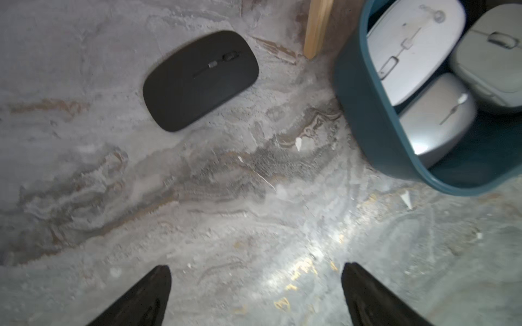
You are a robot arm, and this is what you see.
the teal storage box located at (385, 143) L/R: right
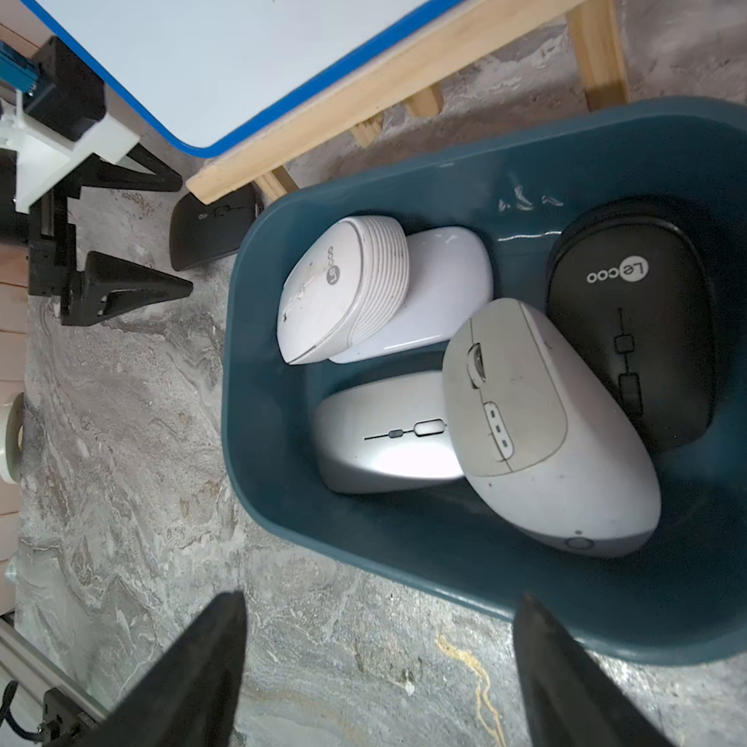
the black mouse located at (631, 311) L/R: right
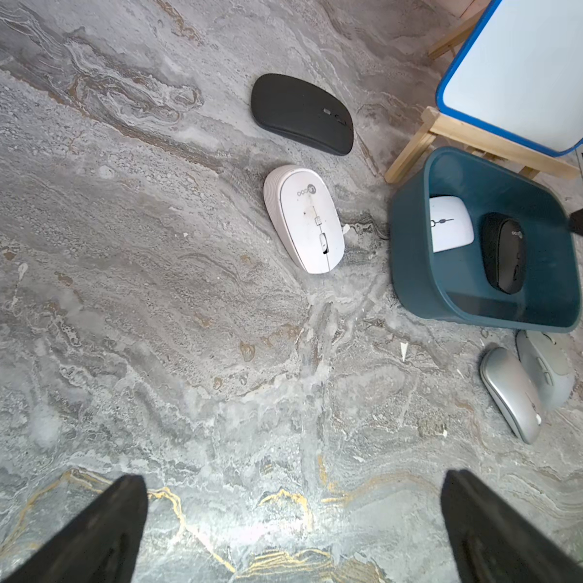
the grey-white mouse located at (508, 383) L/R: right
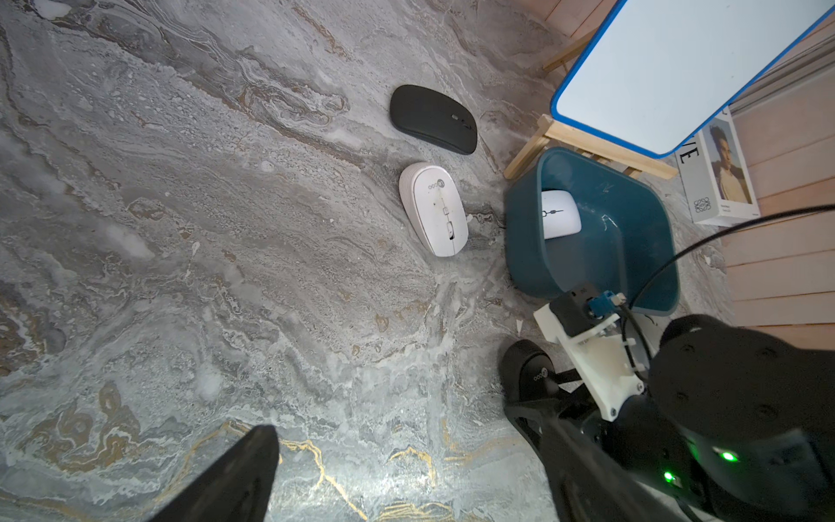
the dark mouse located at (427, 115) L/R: right
